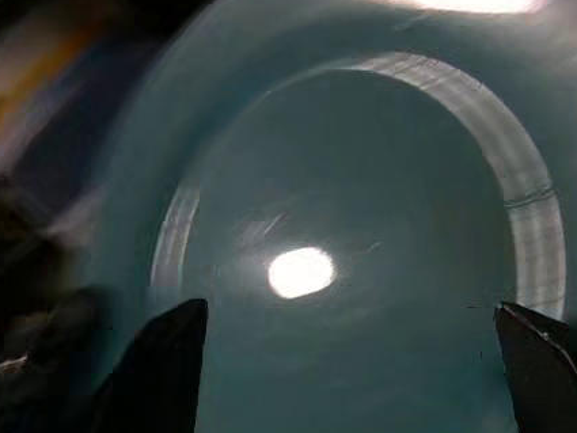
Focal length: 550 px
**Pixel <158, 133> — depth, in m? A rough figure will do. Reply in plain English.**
The z-distance from the camera to pixel <158, 133> is 0.20 metres.

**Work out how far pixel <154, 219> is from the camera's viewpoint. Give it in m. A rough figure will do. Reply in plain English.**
Looking through the camera, pixel <154, 219> is about 0.20 metres away.

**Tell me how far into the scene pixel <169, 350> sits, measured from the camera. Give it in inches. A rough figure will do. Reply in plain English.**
From the lens, pixel <169, 350> is about 4 inches away.

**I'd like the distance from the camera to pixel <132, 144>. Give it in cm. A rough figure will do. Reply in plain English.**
Relative to the camera, pixel <132, 144> sits at a depth of 20 centimetres.

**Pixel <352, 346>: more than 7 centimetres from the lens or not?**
Yes

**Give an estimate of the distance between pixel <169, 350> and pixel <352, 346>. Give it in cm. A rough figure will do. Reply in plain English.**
A string stretched from pixel <169, 350> to pixel <352, 346> would measure 8 centimetres.

